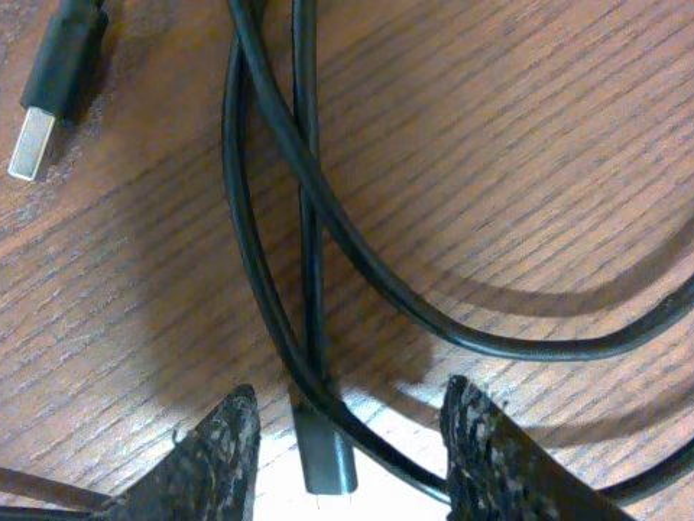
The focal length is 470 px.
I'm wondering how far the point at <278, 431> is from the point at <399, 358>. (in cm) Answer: 3.3
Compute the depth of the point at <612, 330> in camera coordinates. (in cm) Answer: 11.1
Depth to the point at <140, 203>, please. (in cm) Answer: 9.9
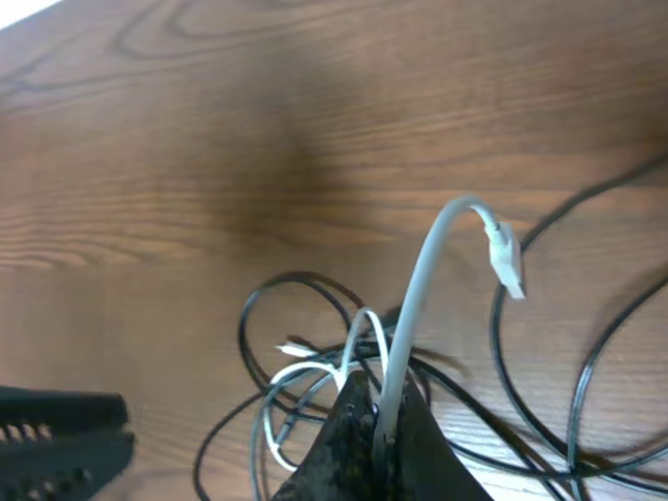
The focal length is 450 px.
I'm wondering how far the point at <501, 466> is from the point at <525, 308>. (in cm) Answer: 9.7
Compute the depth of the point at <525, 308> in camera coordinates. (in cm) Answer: 27.3
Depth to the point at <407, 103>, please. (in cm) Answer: 33.4
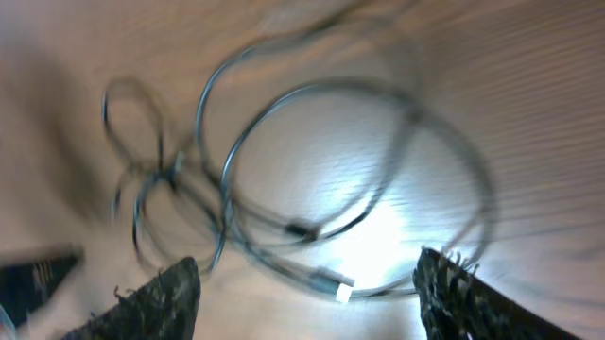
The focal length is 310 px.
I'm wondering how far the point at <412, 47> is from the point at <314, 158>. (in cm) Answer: 11.7
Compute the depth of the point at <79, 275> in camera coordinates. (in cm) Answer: 54.3
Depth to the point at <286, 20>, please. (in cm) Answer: 24.0
